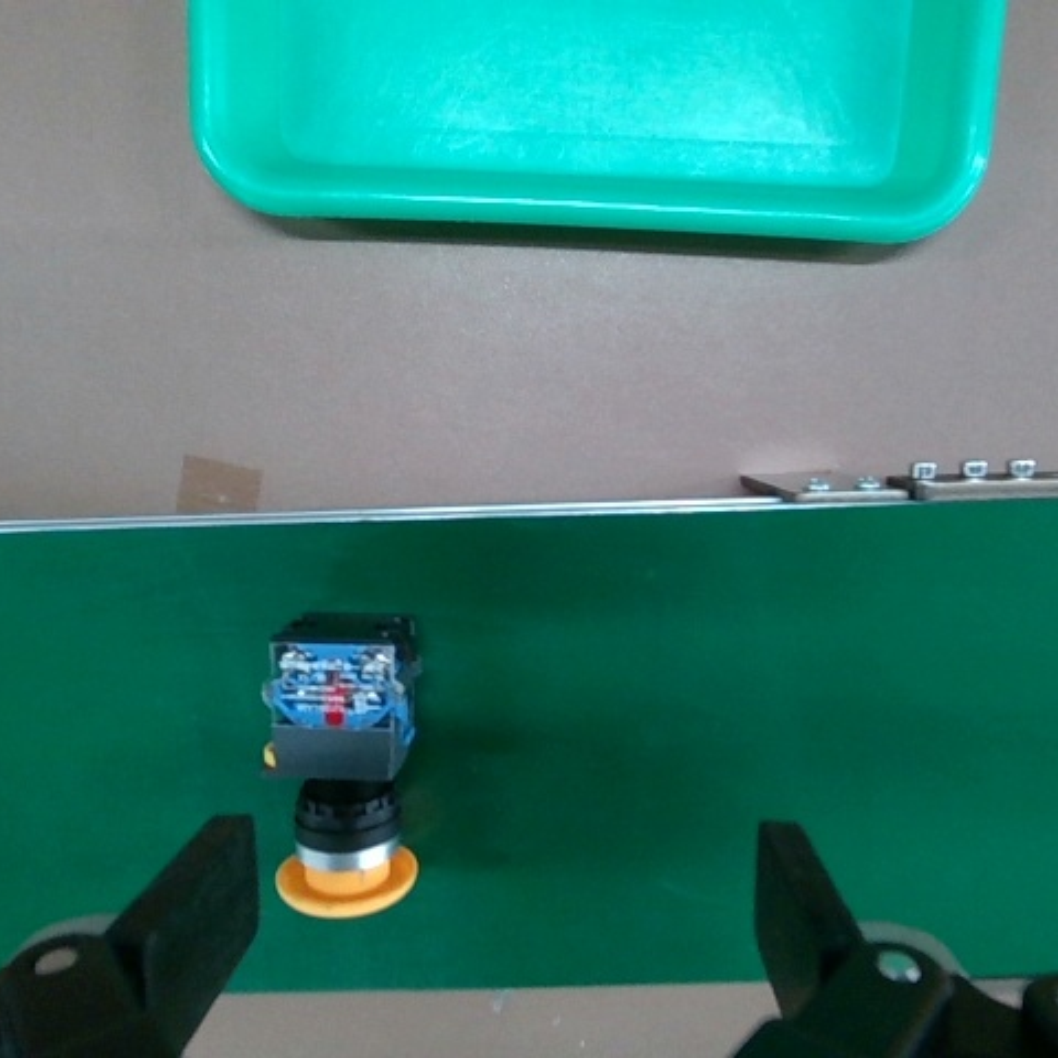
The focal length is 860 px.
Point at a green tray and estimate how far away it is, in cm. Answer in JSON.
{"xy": [587, 212], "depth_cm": 27.0}
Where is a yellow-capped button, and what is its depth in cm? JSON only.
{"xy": [340, 761], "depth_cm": 21.1}
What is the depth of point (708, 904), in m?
0.257
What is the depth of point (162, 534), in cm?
24.2
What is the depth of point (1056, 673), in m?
0.248
